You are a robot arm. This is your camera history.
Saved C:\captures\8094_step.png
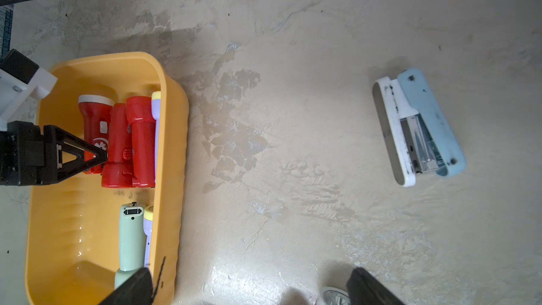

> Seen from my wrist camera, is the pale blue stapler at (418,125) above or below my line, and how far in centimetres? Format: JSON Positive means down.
{"down_cm": -3.3}
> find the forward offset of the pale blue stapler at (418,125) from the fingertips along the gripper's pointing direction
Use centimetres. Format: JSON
{"value_cm": 13.1}
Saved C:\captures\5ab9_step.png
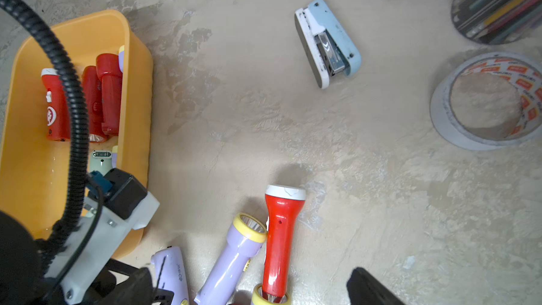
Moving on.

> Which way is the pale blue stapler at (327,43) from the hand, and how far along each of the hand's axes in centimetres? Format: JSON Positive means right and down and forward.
{"right_cm": 9.4, "down_cm": -10.3, "forward_cm": 23.3}
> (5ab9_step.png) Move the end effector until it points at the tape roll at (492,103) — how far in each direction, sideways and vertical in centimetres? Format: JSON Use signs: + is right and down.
{"right_cm": 26.4, "down_cm": -4.6}
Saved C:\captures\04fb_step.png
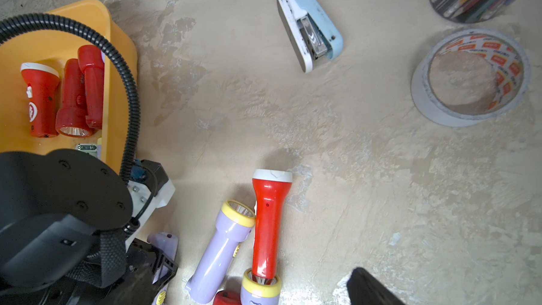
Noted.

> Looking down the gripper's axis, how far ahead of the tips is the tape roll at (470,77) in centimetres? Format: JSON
{"value_cm": 18.7}
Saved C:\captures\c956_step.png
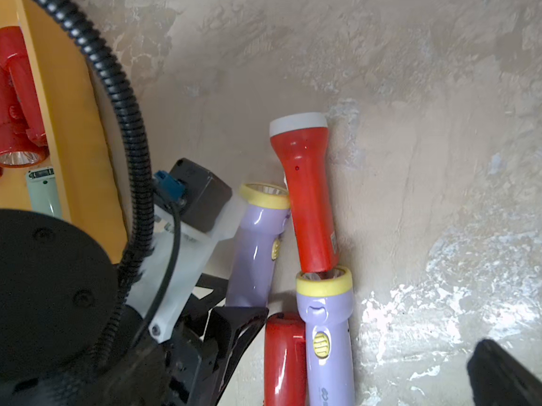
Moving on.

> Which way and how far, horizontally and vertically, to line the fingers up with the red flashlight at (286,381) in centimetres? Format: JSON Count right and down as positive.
{"right_cm": -2.8, "down_cm": 16.7}
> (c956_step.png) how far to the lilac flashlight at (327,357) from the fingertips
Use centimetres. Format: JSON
{"value_cm": 16.5}
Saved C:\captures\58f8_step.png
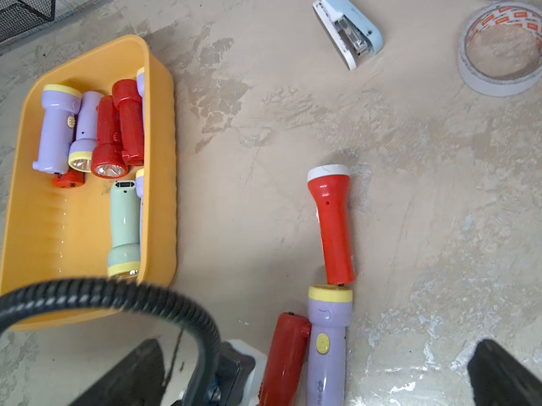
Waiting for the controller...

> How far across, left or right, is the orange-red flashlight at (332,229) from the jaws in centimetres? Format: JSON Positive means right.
{"right_cm": 1.2}
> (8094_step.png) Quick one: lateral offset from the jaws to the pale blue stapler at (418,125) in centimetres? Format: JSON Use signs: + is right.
{"right_cm": 16.0}
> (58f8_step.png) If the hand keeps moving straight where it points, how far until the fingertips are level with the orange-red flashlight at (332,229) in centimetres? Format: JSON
{"value_cm": 21.6}
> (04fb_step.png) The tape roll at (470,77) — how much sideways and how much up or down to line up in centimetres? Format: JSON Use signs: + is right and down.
{"right_cm": 24.6, "down_cm": -6.9}
